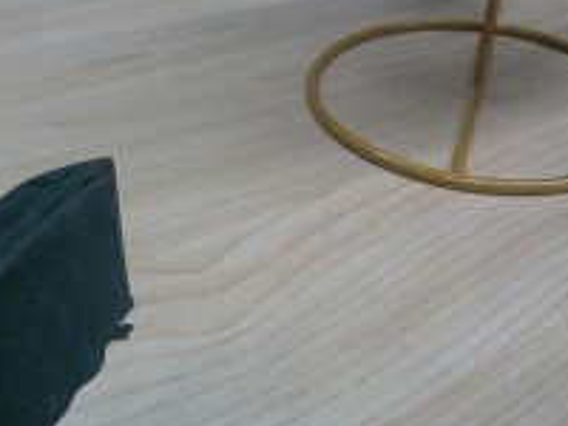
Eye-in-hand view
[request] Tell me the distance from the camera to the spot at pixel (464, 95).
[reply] Estimated at 278 mm.
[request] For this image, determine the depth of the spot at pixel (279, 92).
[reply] 286 mm, roughly.
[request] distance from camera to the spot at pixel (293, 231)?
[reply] Close to 209 mm.
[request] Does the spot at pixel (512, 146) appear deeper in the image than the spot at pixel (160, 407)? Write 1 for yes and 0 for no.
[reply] 1
